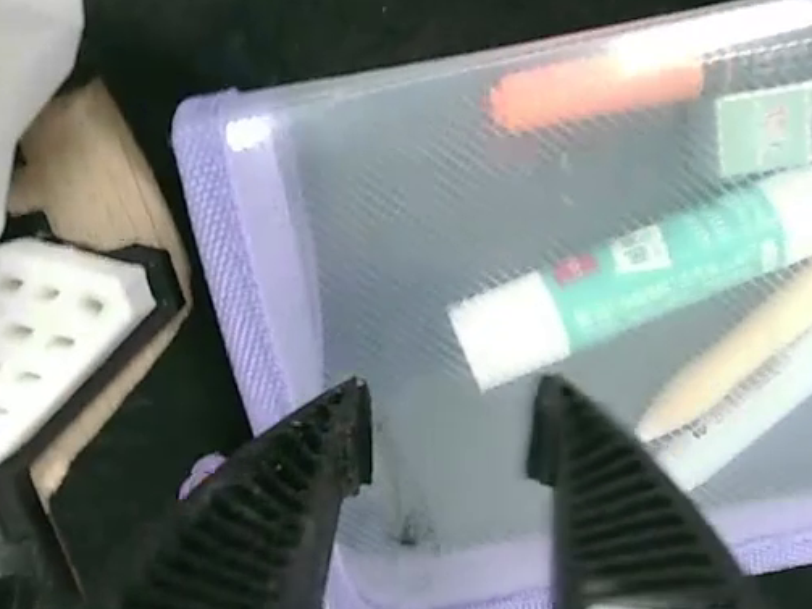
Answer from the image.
Question: Checking: how far is the beige pen at (x=790, y=328) from the glue stick at (x=643, y=270)? Report lengths in mm. Roughly is fine.
Answer: about 39 millimeters

Question: How long is the orange marker physically? Report lengths in mm. Roughly is fine.
Answer: about 46 millimeters

Question: How far is the glue stick from where the picture was taken? Report lengths in mm. Roughly is fine.
Answer: about 168 millimeters

Question: What gripper opening do I need for the orange marker? Report lengths in mm. Roughly is fine.
Answer: about 13 millimeters

Question: Estimate how far from the lens the orange marker is. Report lengths in mm. Roughly is fine.
Answer: about 159 millimeters

